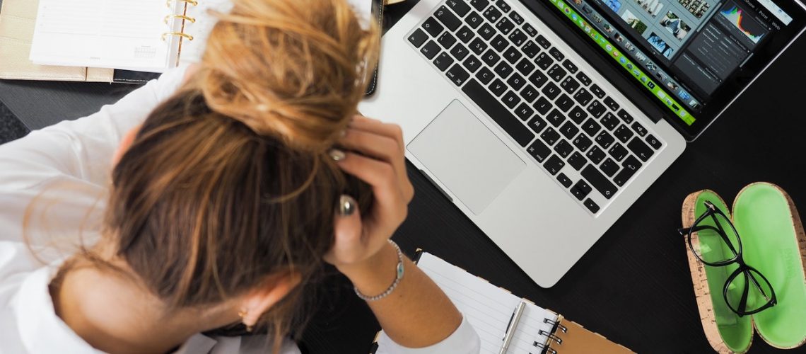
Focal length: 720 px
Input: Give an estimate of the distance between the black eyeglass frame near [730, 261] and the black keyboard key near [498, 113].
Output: about 28.2 cm
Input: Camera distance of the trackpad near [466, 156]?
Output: about 78.2 cm
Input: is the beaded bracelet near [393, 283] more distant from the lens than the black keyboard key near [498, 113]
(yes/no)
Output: no
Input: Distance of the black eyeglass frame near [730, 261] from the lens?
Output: about 73.6 cm
